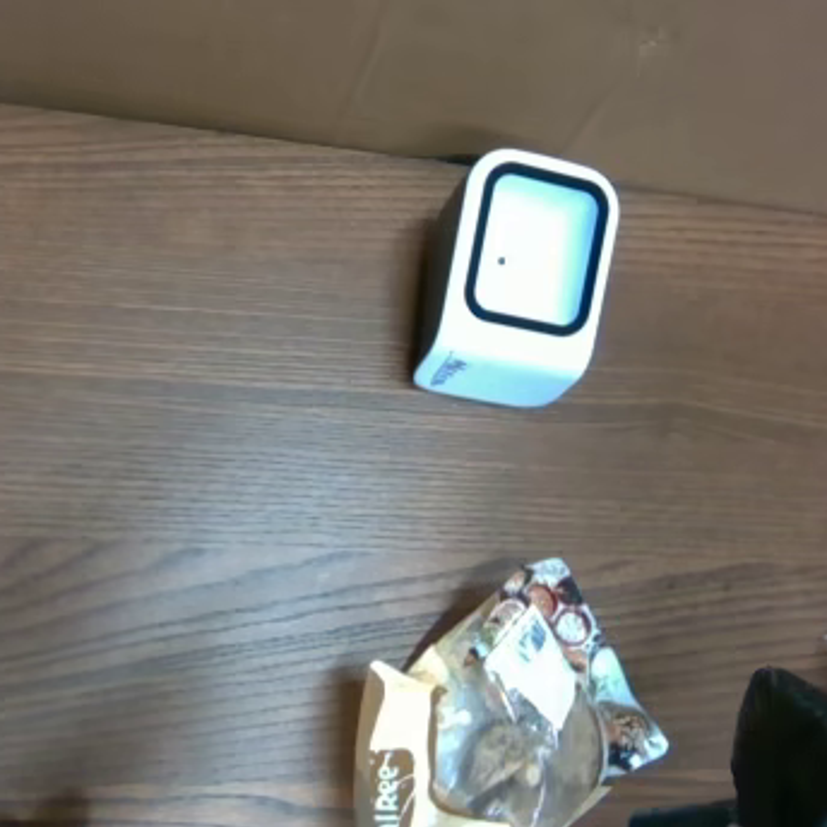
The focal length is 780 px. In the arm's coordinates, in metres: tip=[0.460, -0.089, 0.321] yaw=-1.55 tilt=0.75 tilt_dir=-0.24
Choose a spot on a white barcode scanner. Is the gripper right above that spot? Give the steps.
White barcode scanner: at (530, 217)
Where the gripper would land: (164, 661)
Gap right in the image ≈ 0.175 m
Gap up in the image ≈ 0.229 m
Image right, in the arm's axes = (cos(yaw), sin(yaw)) = (cos(-1.55), sin(-1.55)) = (0.021, -1.000)
Image up, in the arm's axes = (-sin(yaw), cos(yaw)) = (1.000, 0.021)
Move = gap right * image right + gap up * image up = 0.175 * (0.021, -1.000) + 0.229 * (1.000, 0.021) = (0.233, -0.170) m
Target = tip + move = (0.460, -0.089) + (0.233, -0.170) = (0.693, -0.259) m
Distance to move = sqrt(0.233^2 + (-0.170)^2) = 0.288 m
Lined up (within 0.02 m)? 0.288 >= 0.02, so no
